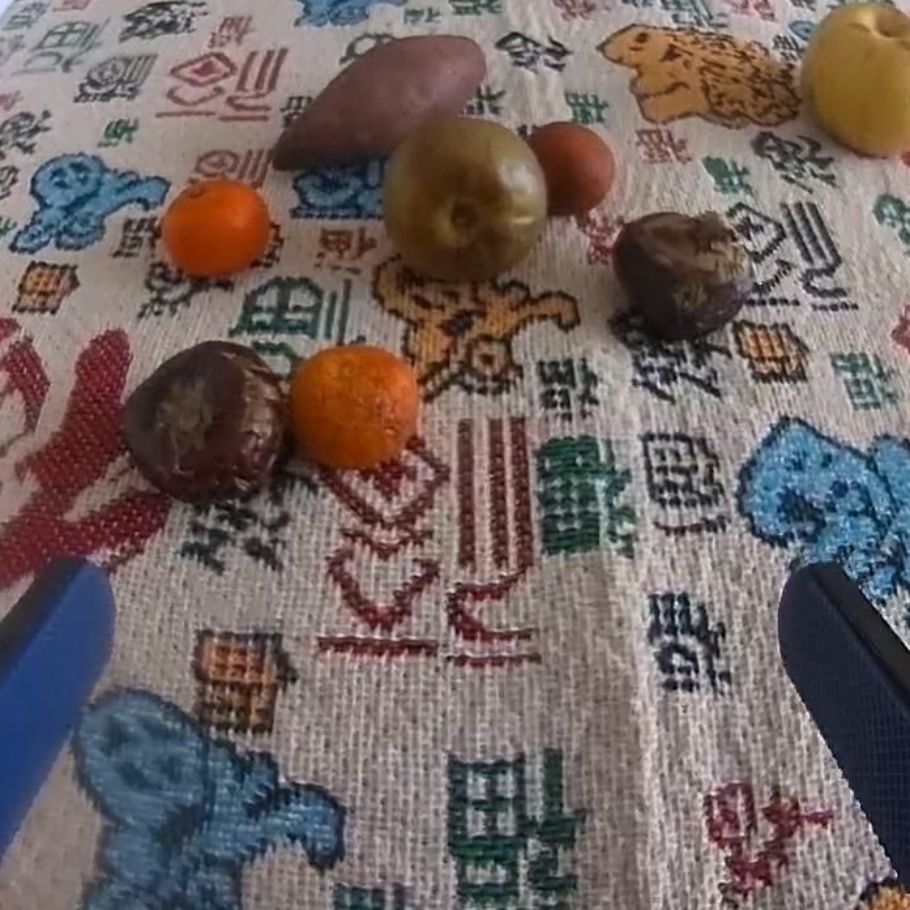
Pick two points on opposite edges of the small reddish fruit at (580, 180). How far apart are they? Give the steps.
Real size ~ 3.1 cm
Endpoints: (564, 122), (590, 213)
Size in the image = sqrt((590 - 564)**2 + (213 - 122)**2) = 95 px
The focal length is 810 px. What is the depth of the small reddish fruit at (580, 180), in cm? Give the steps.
Depth = focal length * real size / size in the image = 810 * 3.1 / 95 = 26.4 cm
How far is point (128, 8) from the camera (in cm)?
38.7
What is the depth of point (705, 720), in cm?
15.5
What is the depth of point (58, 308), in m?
0.24
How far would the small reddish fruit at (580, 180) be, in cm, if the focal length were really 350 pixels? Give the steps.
Depth = focal length * real size / size in the image = 350 * 3.1 / 95 = 11.4 cm
